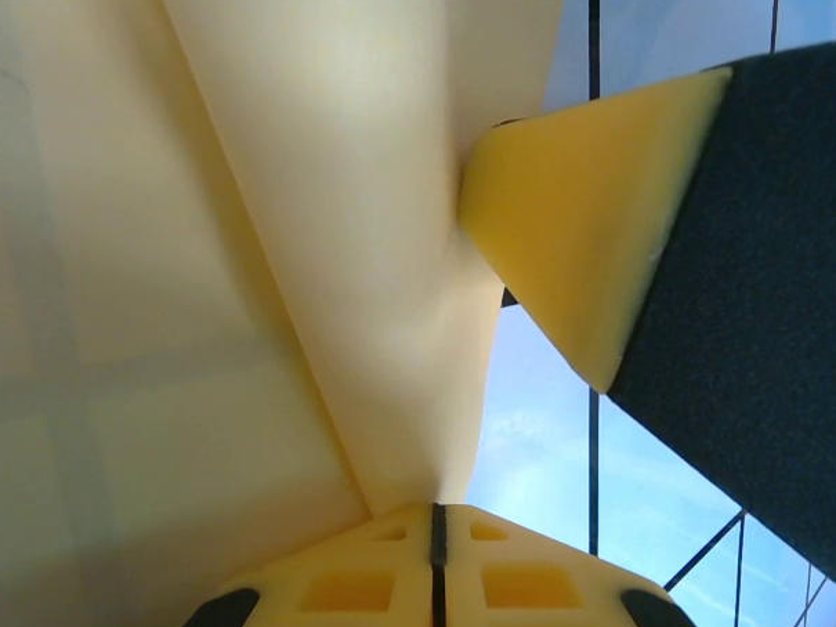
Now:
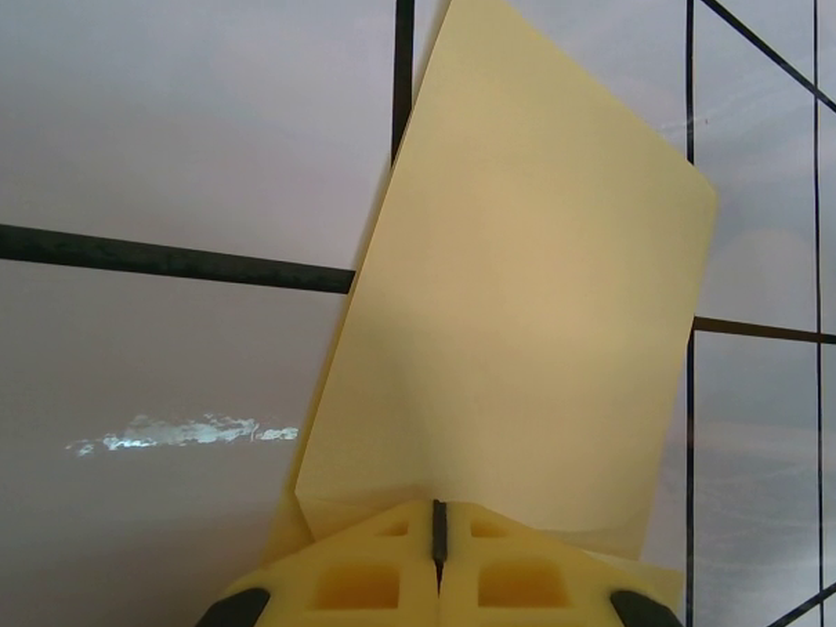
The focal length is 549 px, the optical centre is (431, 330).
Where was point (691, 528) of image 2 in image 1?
[597, 74]
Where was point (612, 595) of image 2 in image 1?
on the gripper
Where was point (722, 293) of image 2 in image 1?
out of view
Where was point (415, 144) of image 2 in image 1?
out of view
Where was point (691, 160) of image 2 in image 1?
out of view
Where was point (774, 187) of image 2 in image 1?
out of view
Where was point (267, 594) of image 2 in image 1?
on the gripper
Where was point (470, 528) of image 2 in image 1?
on the gripper
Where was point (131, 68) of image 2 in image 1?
out of view
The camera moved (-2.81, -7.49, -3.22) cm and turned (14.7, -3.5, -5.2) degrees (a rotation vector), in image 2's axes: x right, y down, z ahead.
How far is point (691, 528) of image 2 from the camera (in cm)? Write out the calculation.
Same point in image 1: (597, 74)
Lens distortion: small
Without the rotation = (597, 74) rotated by (-14.7, 3.5, 5.2) degrees = (635, 243)
Parallax in y = 243 − 528 = -285 px
Pixels from centre = 243 − 330 = -87 px
Depth = (focal length × move down − pixels from centre × move ahead) ÷ parallax = (549 × (-7.49) − (-87) × (-3.22)) ÷ (-285) = (-4112.01 − 280.14) ÷ (-285) = -4392.15 ÷ (-285) = 15.4 cm
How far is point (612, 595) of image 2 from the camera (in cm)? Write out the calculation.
Same point in image 1: it moves with the camera, so can't triangulate
Depth ≈ 6.1 cm
